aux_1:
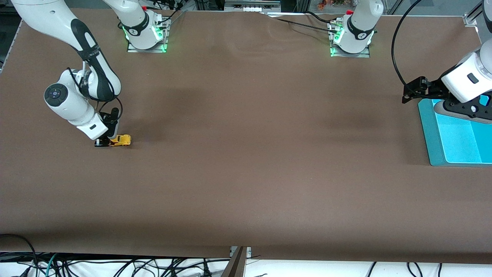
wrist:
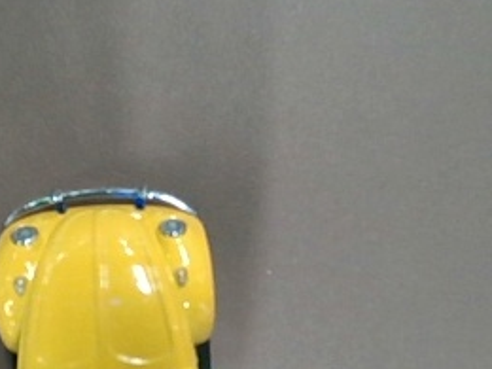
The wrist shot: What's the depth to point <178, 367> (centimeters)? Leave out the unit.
14.0
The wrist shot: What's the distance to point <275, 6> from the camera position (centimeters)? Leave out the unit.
17.0
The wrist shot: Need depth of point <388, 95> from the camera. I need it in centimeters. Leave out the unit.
17.6
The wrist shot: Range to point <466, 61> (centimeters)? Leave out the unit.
17.9
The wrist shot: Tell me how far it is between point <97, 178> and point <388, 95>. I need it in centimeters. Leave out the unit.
7.0
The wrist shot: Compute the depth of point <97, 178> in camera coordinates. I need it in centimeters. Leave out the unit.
16.5
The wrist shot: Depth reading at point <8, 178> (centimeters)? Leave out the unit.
16.2
